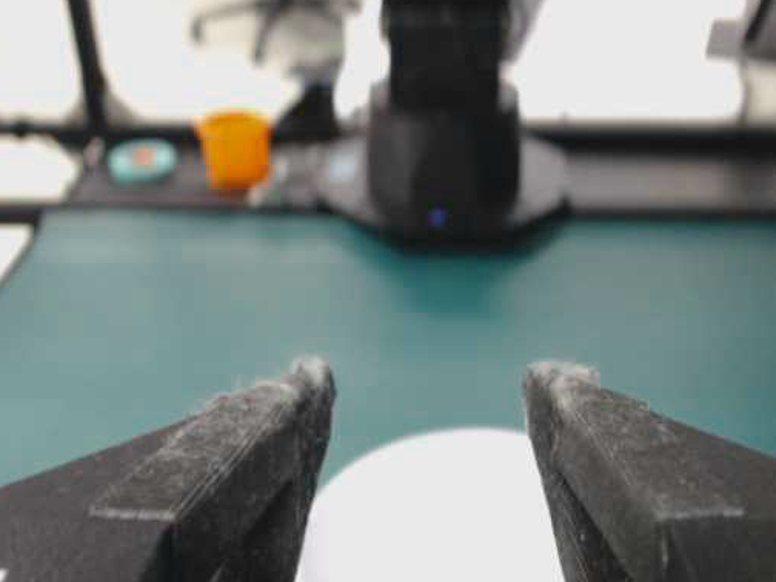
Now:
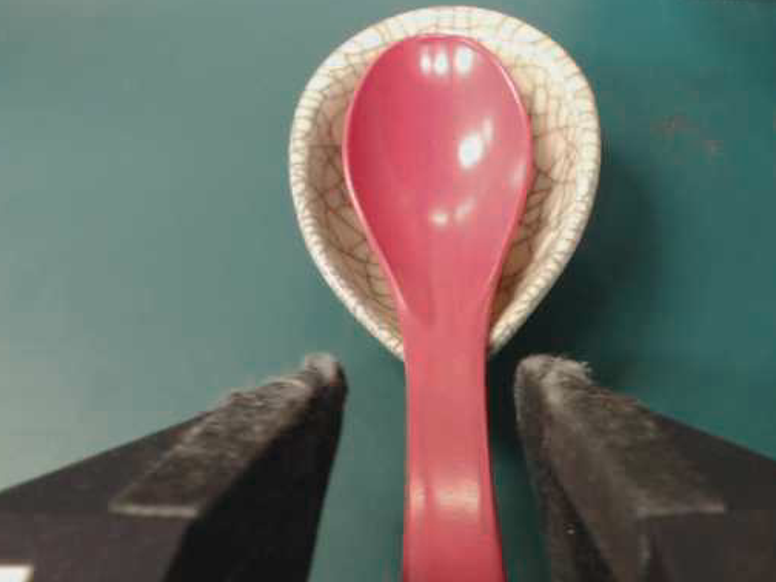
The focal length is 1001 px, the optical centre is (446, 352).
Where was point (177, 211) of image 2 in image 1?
out of view
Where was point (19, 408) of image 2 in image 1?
out of view
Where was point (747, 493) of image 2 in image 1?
on the gripper
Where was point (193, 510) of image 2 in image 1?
on the gripper
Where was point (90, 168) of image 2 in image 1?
out of view
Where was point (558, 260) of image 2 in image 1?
out of view
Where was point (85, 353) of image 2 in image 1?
out of view
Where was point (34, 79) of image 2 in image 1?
out of view
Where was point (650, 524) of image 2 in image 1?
on the gripper
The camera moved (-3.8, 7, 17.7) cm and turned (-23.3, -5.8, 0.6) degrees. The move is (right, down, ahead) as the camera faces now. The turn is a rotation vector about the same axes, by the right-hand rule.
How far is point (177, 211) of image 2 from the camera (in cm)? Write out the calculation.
Match in image 1: out of view, so can't triangulate
Estimated depth ≈ 22.9 cm
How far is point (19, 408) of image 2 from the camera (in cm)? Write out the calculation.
Match in image 1: out of view, so can't triangulate
Estimated depth ≈ 20.3 cm
